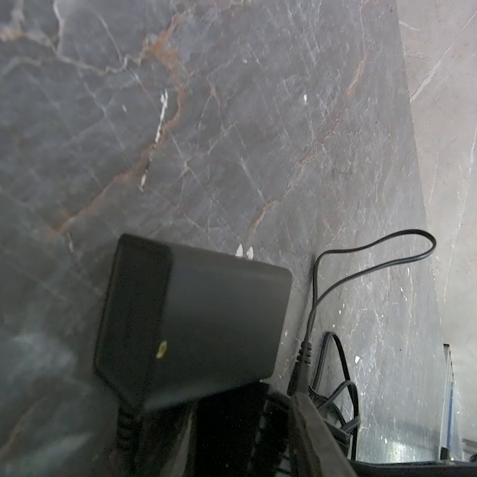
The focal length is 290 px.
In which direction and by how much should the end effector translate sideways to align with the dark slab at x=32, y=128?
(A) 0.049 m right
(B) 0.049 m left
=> (B) 0.049 m left
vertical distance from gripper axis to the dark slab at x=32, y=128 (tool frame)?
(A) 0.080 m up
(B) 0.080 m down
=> (A) 0.080 m up
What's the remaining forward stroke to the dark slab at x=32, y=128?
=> 0.013 m
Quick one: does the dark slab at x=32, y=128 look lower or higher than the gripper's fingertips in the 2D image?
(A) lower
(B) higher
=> (B) higher
